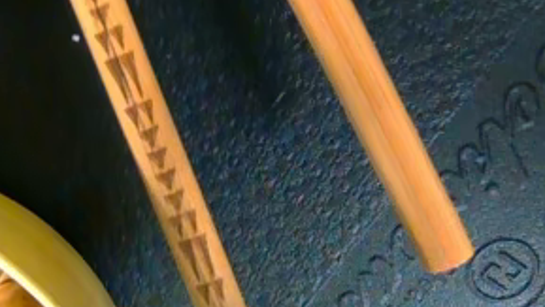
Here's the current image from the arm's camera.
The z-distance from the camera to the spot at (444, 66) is 124 millimetres.
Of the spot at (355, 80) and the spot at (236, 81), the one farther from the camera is the spot at (236, 81).
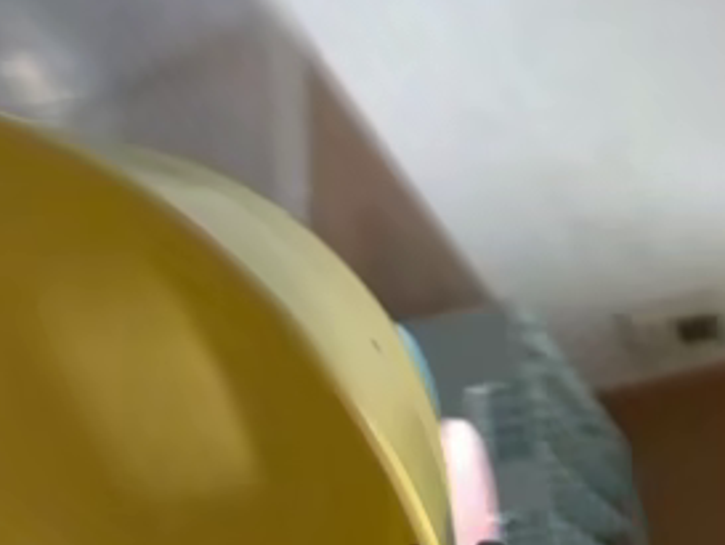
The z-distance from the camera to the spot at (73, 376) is 129 millimetres.
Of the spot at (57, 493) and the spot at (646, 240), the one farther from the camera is the spot at (646, 240).
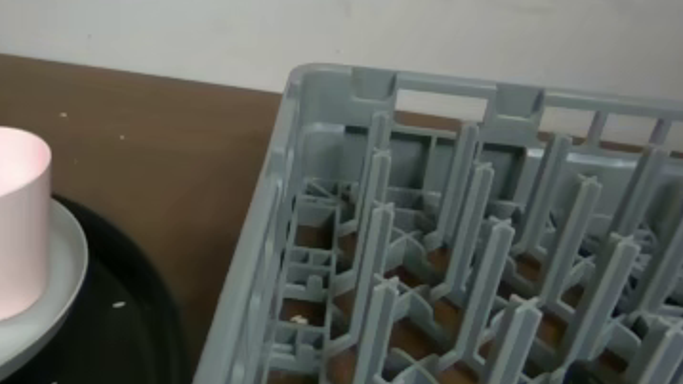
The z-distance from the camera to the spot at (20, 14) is 618 millimetres.
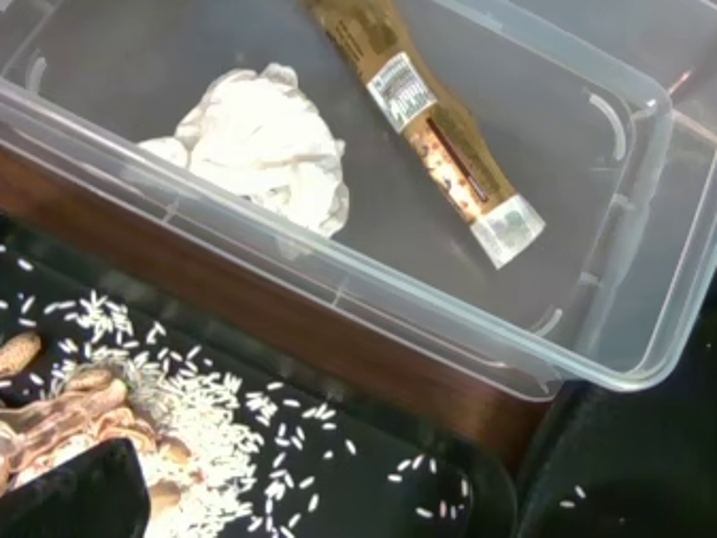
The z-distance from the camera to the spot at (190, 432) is 313 millimetres.
